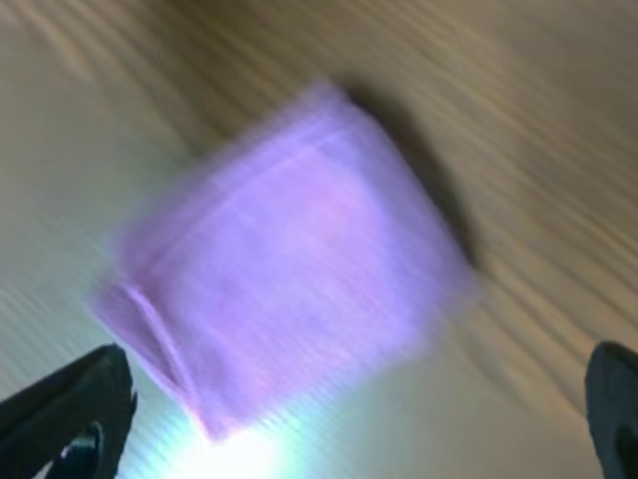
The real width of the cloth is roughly 14.9cm.
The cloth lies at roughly 21.5cm from the camera.
